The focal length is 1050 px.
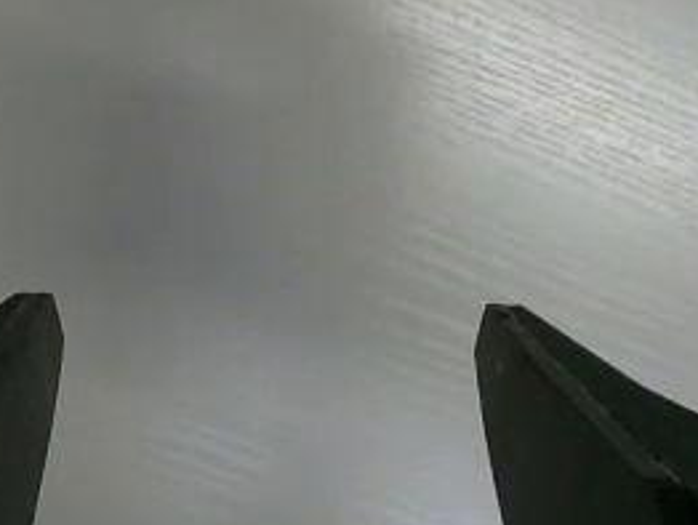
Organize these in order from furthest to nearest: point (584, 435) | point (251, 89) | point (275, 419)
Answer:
point (275, 419), point (251, 89), point (584, 435)

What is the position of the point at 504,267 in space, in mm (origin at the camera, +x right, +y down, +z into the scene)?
(43, 1, 297)

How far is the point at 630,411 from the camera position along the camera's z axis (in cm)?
10.4

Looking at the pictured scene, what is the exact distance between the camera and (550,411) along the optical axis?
0.377 feet

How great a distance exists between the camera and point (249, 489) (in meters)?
0.311

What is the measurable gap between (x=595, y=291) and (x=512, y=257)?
0.083 ft

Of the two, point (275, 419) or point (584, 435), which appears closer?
point (584, 435)

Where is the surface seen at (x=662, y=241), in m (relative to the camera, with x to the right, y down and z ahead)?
(0.086, -0.006, 0.296)

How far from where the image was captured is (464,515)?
1.031 ft

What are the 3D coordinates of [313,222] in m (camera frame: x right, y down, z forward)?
(-0.010, -0.011, 0.292)

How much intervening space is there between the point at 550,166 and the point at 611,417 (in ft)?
0.641

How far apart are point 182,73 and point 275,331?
7.7cm

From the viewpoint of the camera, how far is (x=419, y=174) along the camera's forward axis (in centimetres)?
29.0

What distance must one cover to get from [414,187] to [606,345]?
0.070 meters

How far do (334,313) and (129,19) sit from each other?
0.326 feet

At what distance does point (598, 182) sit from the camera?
292mm

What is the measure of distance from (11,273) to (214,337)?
6.0 centimetres

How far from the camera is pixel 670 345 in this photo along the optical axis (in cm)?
30.3

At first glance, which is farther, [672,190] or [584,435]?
[672,190]

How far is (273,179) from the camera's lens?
28.9 cm

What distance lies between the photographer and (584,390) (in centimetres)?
11.0

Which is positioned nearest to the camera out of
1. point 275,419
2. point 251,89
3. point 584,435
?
point 584,435
